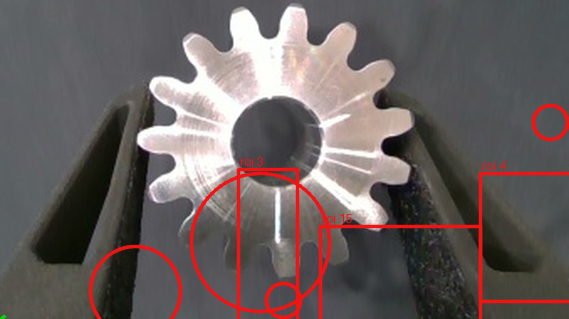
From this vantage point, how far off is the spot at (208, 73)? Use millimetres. about 96 millimeters
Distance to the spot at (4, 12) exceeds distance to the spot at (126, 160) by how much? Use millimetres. about 82 millimeters
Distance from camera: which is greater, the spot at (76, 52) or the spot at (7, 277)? the spot at (76, 52)
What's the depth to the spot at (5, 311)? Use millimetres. about 67 millimeters
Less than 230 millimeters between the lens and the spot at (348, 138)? yes
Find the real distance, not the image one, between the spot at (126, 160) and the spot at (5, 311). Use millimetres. about 33 millimeters
